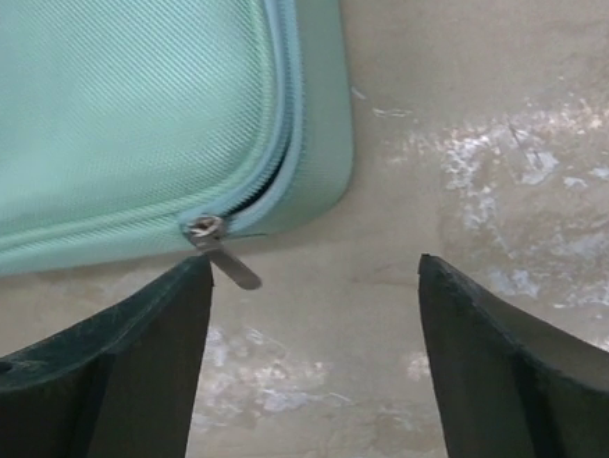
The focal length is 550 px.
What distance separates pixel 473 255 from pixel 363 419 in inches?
3.69

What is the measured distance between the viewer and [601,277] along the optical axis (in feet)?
0.758

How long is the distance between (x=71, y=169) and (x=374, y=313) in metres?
0.146

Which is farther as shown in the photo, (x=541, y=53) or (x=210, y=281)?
(x=541, y=53)

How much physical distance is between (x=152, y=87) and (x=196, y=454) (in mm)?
195

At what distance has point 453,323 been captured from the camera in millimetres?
115

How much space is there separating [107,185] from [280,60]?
0.240 ft

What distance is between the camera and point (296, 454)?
273mm

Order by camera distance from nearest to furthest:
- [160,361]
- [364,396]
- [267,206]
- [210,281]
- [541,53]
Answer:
1. [160,361]
2. [210,281]
3. [267,206]
4. [541,53]
5. [364,396]

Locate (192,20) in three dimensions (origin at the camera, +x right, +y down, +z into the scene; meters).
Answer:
(-0.036, -0.068, 0.175)

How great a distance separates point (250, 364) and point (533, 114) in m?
0.178

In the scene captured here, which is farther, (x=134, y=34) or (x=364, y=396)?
(x=364, y=396)

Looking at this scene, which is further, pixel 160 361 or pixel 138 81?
pixel 138 81

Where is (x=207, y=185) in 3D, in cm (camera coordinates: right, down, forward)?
(-3.1, -1.4, 17.8)

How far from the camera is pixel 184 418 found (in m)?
0.125

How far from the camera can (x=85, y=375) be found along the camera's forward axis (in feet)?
0.244

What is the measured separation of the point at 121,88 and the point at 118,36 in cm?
1.7

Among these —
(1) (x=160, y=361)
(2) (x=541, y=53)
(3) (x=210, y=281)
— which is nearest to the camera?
(1) (x=160, y=361)

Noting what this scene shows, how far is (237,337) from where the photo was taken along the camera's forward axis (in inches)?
10.96

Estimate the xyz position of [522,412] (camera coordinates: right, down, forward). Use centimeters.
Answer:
(3.1, 2.6, 7.7)

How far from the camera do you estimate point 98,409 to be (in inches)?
3.05

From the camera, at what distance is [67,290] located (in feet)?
0.999

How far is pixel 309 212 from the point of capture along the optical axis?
22.0cm
